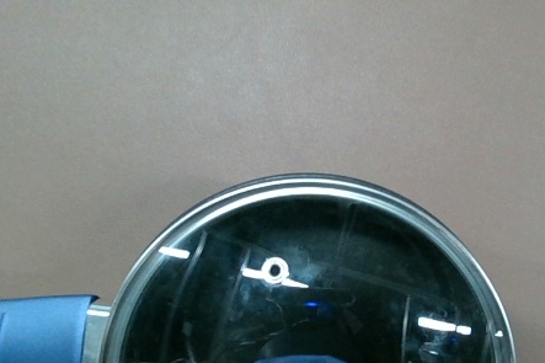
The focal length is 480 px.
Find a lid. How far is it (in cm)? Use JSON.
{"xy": [286, 266], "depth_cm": 18.3}
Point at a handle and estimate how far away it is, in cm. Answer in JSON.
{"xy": [26, 340], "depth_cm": 19.4}
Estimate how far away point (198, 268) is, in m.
0.183
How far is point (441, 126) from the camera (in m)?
0.276
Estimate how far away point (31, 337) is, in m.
0.195
